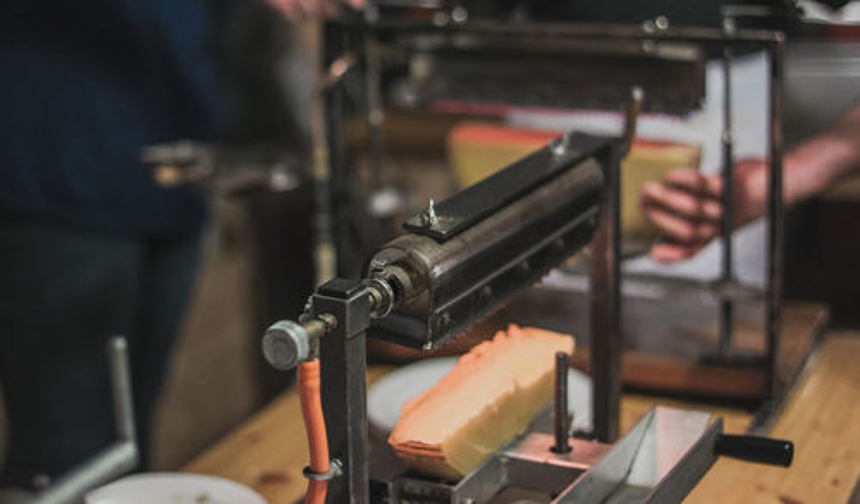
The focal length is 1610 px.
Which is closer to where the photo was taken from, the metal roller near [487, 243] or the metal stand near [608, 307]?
The metal roller.

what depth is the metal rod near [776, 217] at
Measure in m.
1.649 m.

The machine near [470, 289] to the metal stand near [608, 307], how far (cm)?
32.7 cm.

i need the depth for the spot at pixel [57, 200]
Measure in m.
2.128 m.

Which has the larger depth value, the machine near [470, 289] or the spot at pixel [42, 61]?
The spot at pixel [42, 61].

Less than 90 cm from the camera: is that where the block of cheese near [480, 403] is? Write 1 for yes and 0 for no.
0

